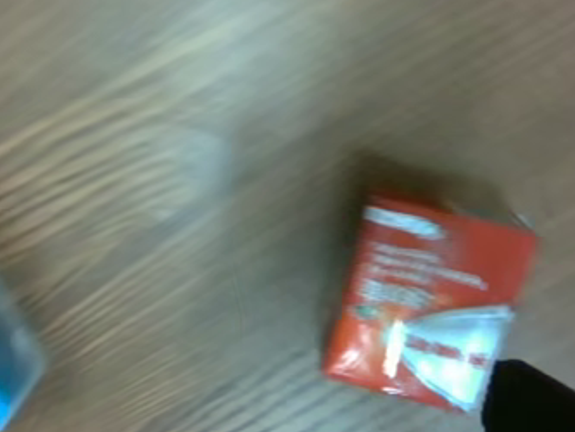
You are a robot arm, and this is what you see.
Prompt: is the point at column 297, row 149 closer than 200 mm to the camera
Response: nope

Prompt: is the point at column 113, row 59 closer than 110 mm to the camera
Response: nope

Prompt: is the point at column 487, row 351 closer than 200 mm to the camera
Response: nope

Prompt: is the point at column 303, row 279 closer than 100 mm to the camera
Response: nope

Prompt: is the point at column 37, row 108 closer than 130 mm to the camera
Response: nope

